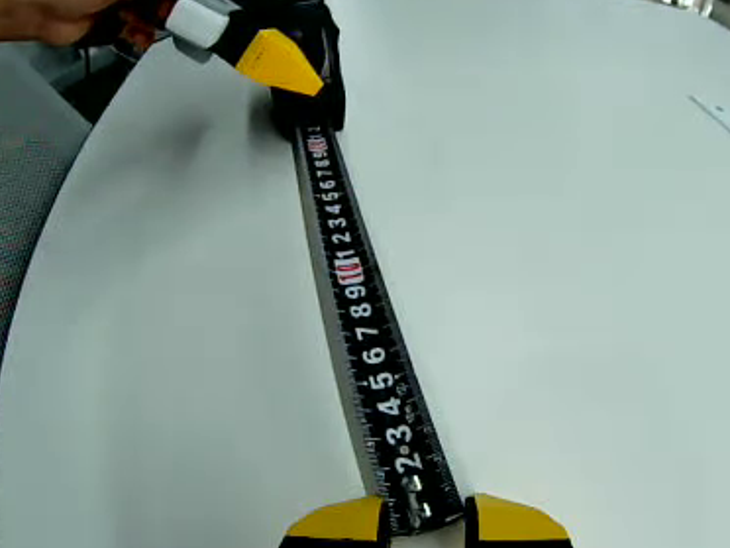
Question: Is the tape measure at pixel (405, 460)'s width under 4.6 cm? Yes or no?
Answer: yes

